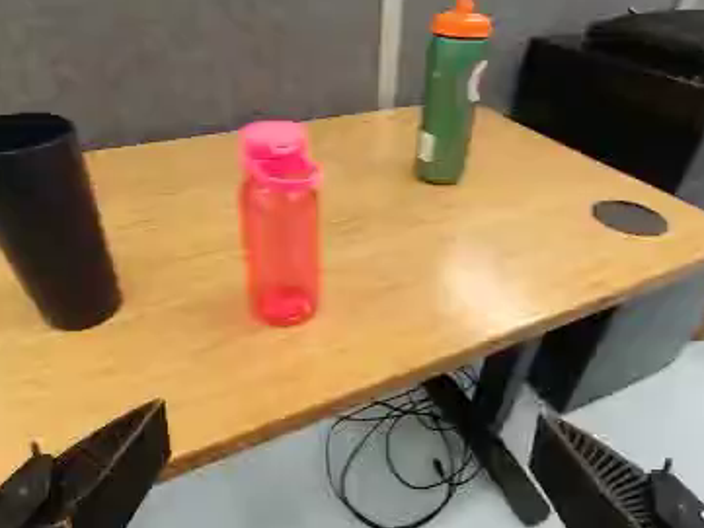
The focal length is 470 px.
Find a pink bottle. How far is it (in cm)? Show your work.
Location: (281, 232)
Opposite edges: (279, 121), (279, 326)
Span in the image = 326 − 121 = 205 px
Physical span ≈ 17.5 cm
Depth = focal length × physical span ÷ span in the image = 470 × 17.5 ÷ 205 = 40.1 cm
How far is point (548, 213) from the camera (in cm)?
62.4
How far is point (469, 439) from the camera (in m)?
1.151
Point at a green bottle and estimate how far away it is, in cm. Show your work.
Location: (451, 104)
Opposite edges: (424, 87), (477, 96)
Span in the image = √((477 − 424)² + (96 − 87)²) = 54 px
Physical span ≈ 7.0 cm
Depth = focal length × physical span ÷ span in the image = 470 × 7.0 ÷ 54 = 60.9 cm
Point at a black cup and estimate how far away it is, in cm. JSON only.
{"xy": [45, 225], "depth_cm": 34.7}
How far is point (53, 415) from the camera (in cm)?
35.3
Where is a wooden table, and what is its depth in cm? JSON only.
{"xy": [381, 322], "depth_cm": 44.7}
